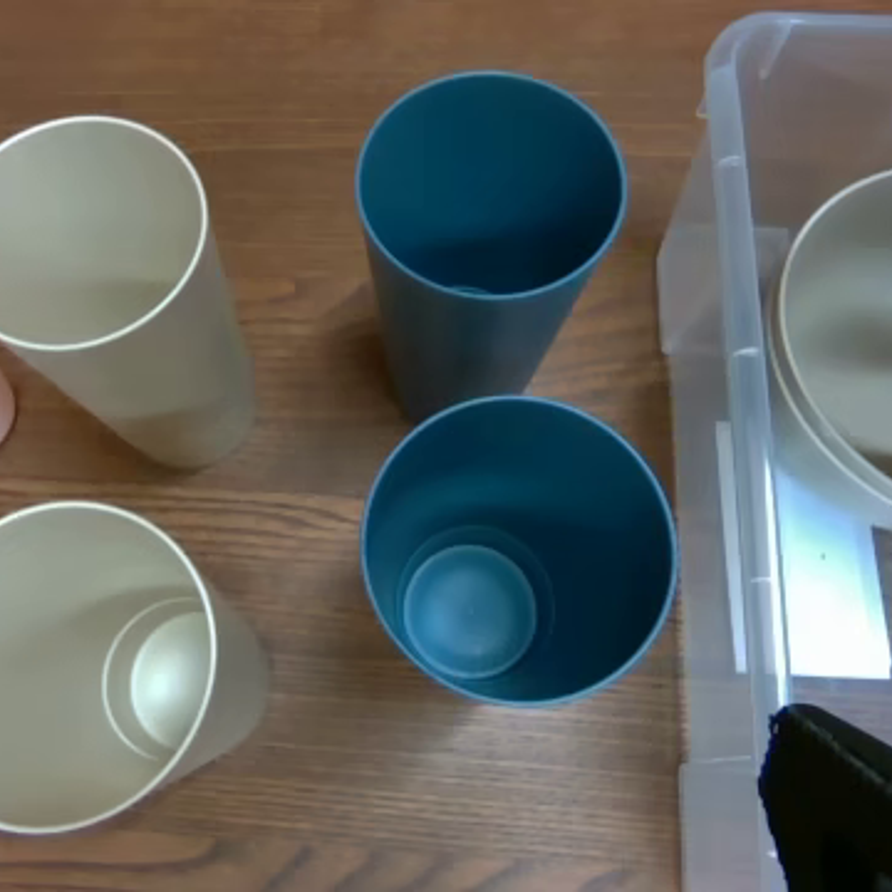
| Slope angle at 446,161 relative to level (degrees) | 86° |
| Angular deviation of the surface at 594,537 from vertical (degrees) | 2° |
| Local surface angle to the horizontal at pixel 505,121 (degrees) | 83° |
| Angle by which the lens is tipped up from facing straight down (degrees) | 18° |
